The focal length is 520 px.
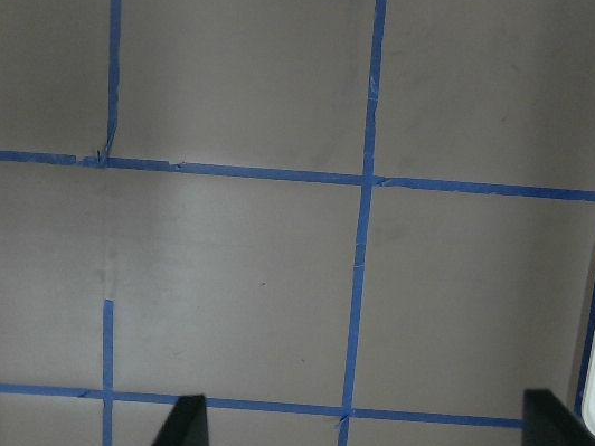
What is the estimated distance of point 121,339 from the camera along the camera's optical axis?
1.764 feet

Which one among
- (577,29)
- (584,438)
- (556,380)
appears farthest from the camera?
(556,380)

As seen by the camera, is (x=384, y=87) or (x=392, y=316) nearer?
(x=384, y=87)

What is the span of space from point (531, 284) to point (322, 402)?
9.56 inches

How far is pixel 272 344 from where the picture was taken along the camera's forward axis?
0.53 meters

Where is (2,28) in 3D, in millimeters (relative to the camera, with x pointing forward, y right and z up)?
(493, -274, 181)

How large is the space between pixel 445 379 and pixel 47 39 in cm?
50.7

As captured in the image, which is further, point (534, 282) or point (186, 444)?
point (534, 282)

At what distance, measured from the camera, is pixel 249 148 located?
0.50 metres

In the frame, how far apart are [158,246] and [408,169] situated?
256mm

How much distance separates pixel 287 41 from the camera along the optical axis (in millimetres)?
481

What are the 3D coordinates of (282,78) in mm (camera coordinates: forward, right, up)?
(486, -14, 135)

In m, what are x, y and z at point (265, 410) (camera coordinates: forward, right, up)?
(0.543, -0.033, -0.194)

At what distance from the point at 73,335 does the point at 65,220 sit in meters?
0.12

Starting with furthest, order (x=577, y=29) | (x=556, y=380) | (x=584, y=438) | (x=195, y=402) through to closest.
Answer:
(x=556, y=380) → (x=577, y=29) → (x=195, y=402) → (x=584, y=438)

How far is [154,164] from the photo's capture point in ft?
1.66

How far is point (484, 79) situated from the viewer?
1.563 ft

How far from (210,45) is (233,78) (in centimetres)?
3.6

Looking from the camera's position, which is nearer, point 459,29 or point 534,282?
point 459,29

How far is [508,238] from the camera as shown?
0.50m

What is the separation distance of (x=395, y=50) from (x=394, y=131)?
74mm

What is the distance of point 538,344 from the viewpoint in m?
0.52

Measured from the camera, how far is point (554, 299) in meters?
0.51
